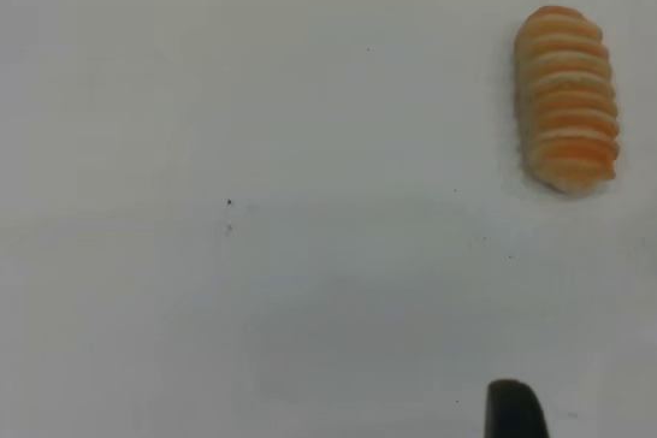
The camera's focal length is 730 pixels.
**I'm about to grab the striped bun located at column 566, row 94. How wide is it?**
6.6 cm.

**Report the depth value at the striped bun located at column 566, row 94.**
48.7 cm.

